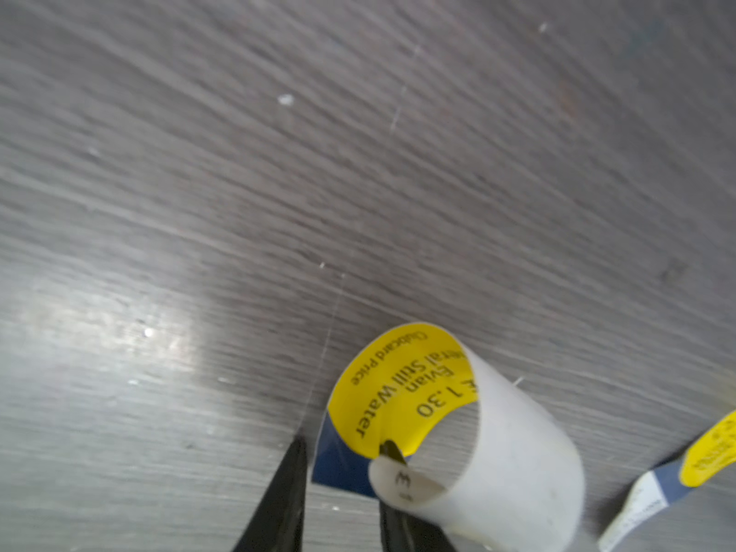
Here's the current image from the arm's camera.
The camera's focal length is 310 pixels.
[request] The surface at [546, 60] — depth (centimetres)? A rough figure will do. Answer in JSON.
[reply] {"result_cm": 7}
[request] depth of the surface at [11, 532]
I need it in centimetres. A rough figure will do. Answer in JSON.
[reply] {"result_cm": 8}
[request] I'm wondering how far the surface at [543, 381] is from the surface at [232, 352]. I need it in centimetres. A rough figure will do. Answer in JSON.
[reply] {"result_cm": 10}
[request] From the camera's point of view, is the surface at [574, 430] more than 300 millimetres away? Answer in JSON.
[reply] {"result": false}
